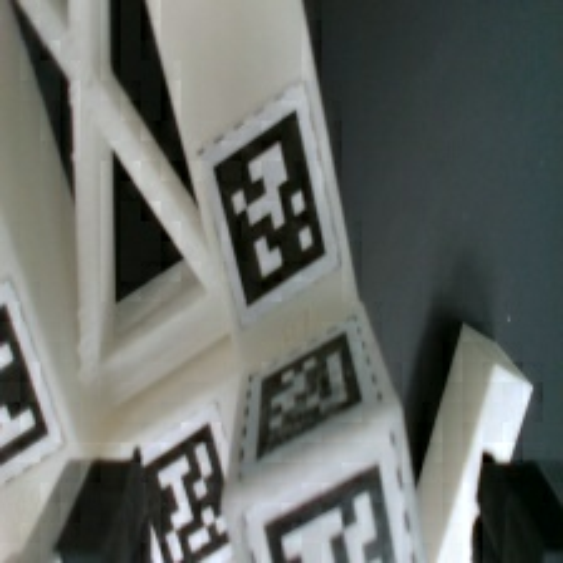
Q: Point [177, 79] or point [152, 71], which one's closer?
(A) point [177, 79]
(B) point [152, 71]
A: A
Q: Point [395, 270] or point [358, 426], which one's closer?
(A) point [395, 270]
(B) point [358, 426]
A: B
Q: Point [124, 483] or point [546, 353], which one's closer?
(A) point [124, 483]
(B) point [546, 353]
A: A
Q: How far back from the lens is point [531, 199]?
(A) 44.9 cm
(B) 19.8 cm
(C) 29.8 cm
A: B
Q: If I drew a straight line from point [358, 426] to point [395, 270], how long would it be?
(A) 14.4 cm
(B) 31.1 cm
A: A
